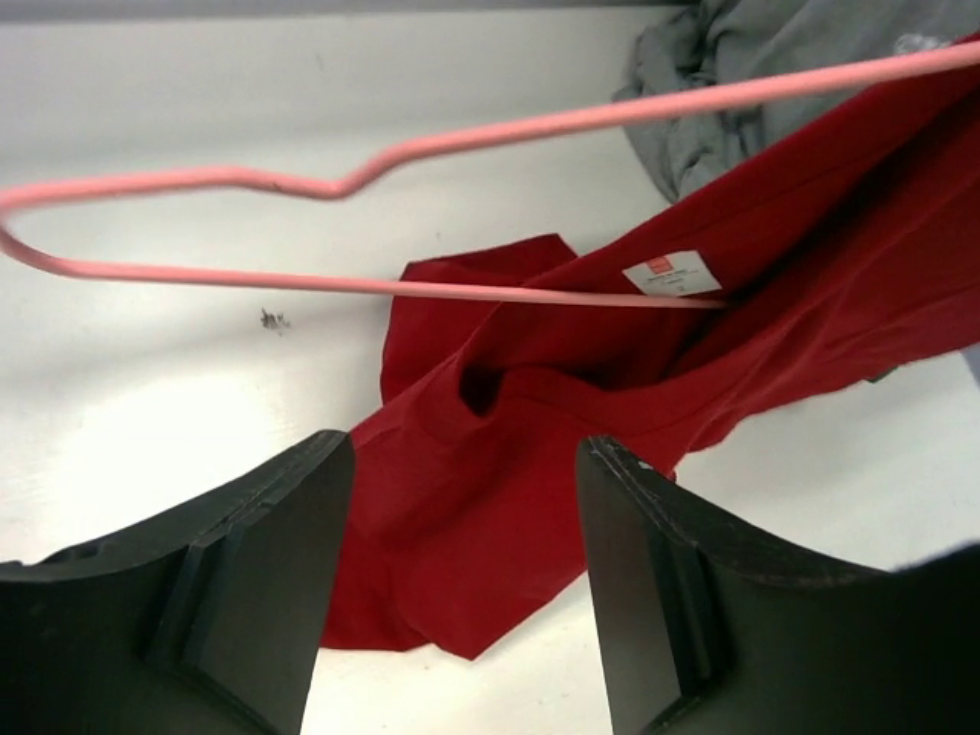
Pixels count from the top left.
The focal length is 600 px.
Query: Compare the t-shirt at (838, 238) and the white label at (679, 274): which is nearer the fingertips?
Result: white label
